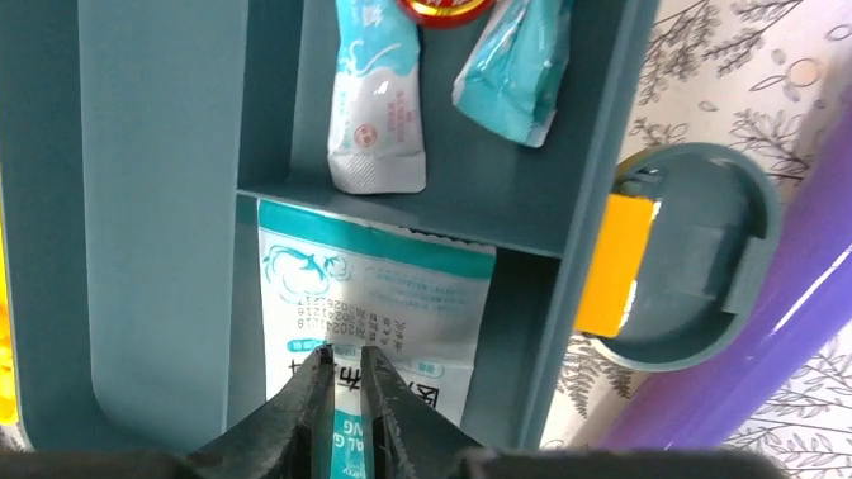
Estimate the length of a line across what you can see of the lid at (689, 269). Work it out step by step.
Real size ≈ 4.7 cm
Edges: (678, 368), (704, 144)
Size in the image = √((704 − 678)² + (368 − 144)²) = 226 px
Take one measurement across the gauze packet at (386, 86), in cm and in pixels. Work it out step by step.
Real size ≈ 1.9 cm
Edges: (334, 86), (417, 86)
Size in the image = 417 − 334 = 83 px
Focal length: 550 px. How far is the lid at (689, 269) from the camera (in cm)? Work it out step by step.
Distance = focal length × real size / size in the image = 550 × 4.7 / 226 = 11.4 cm
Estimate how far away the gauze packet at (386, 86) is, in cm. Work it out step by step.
Distance = focal length × real size / size in the image = 550 × 1.9 / 83 = 12.6 cm
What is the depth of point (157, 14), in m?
0.149
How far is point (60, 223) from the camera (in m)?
0.172
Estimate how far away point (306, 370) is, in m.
0.122
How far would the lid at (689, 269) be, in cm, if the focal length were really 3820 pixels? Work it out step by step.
Distance = focal length × real size / size in the image = 3820 × 4.7 / 226 = 79.4 cm
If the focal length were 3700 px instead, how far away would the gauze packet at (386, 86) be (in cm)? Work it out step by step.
Distance = focal length × real size / size in the image = 3700 × 1.9 / 83 = 84.7 cm
